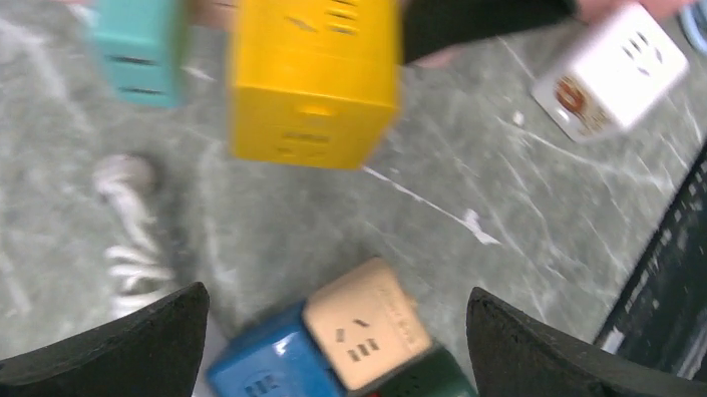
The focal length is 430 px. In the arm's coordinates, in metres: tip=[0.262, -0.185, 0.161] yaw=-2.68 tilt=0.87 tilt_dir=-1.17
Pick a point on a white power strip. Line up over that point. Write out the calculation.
White power strip: at (623, 65)
Going straight down, the gripper lands at: (330, 264)
Gap right in the picture ≈ 0.171 m
Gap up in the picture ≈ 0.122 m
Picture right, in the arm's axes = (cos(yaw), sin(yaw)) = (cos(-2.68), sin(-2.68)) = (-0.895, -0.445)
Picture up, in the arm's axes = (-sin(yaw), cos(yaw)) = (0.445, -0.895)
Move = gap right × picture right + gap up × picture up = 0.171 × (-0.895, -0.445) + 0.122 × (0.445, -0.895) = (-0.099, -0.185) m
Target = tip + move = (0.262, -0.185) + (-0.099, -0.185) = (0.163, -0.370) m
Distance to move = √((-0.099)² + (-0.185)²) = 0.210 m
Already lined up (within 0.02 m)? 0.210 ≥ 0.02, so no
